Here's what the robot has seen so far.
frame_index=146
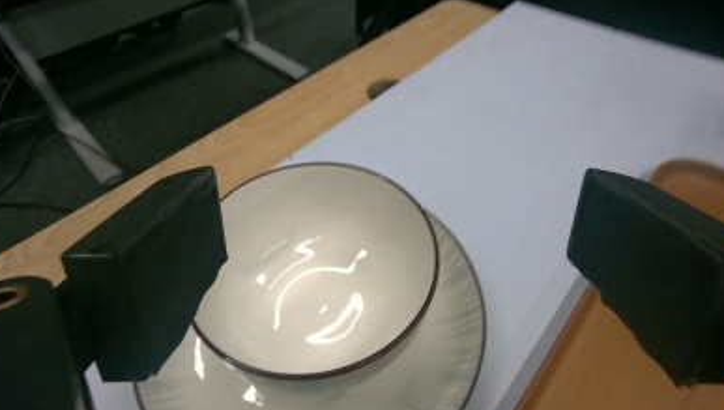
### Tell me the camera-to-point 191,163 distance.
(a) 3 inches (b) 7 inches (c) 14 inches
c

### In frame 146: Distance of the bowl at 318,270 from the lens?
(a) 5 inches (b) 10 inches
b

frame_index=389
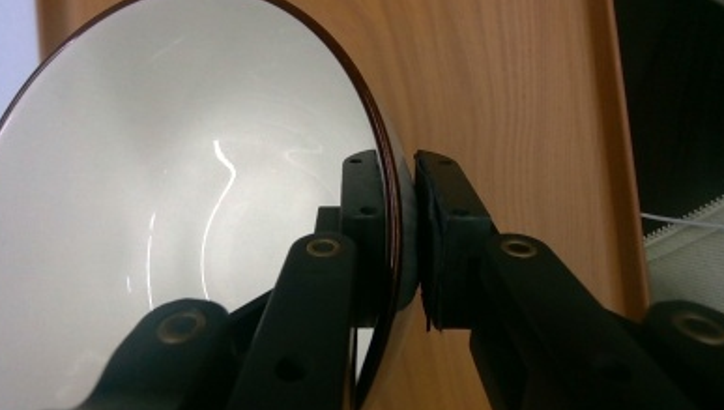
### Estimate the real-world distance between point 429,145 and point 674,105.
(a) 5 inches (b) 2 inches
a

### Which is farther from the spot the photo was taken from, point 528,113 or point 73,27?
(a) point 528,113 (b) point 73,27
b

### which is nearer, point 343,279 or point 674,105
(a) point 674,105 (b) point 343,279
b

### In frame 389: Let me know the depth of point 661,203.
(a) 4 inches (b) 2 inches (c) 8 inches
c

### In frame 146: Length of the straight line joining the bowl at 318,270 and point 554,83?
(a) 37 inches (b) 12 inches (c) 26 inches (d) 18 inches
b

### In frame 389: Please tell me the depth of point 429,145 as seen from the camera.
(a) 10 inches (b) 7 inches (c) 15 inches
b

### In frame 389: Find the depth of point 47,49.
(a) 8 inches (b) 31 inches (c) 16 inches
a

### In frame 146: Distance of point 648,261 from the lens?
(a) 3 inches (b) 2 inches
a

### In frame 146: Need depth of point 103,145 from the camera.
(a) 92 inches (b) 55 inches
b

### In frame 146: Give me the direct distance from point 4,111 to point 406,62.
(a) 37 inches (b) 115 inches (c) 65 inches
c

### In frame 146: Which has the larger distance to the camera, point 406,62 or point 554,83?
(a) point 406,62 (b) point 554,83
a

